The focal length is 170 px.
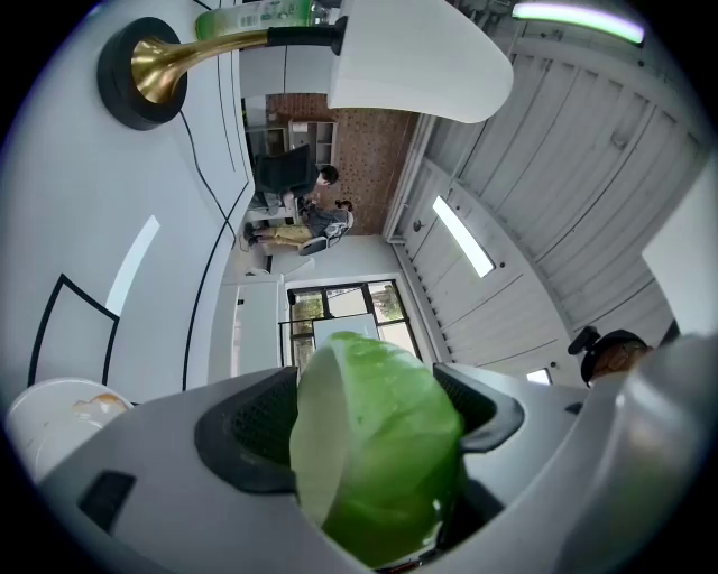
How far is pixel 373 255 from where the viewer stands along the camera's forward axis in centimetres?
352.6

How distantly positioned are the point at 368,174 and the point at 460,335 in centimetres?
300.2

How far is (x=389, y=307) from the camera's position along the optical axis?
3275mm

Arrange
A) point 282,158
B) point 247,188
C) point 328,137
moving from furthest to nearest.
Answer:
point 328,137 → point 282,158 → point 247,188

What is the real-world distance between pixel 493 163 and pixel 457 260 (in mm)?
1340

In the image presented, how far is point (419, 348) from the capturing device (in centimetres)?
287.0

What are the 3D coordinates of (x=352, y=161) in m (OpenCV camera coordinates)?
(-0.154, -1.996, 2.371)

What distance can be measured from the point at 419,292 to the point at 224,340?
3057 millimetres

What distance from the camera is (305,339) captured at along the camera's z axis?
2.680 m

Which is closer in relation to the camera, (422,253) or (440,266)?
(440,266)

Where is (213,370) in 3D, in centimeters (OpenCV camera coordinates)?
(-38.2, 21.8, 32.7)

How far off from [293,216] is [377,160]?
164.8 centimetres

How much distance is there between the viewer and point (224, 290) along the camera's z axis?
17.32 inches

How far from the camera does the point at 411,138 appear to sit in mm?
2149

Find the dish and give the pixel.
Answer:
(55, 414)

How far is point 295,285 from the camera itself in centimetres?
298.8

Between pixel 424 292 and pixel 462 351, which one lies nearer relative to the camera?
pixel 462 351

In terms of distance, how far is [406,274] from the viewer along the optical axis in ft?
10.780
